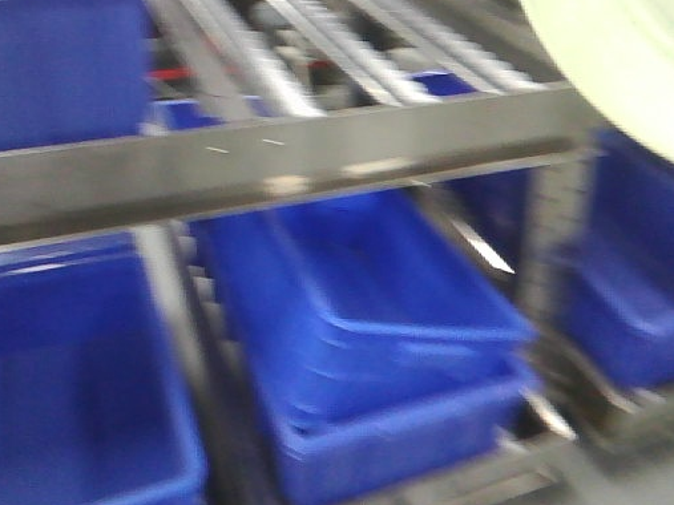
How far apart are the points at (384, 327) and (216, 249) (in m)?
0.33
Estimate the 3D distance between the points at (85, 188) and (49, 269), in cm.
47.8
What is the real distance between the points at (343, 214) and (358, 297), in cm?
17.8
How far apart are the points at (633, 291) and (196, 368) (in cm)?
85.0
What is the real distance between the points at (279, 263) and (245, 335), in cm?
12.9
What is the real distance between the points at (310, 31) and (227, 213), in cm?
30.6
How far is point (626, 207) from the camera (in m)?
1.37
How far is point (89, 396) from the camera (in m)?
1.01
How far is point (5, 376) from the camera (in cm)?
104.1
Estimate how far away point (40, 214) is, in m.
0.66
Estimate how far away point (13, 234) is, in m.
0.64
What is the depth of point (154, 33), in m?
0.86
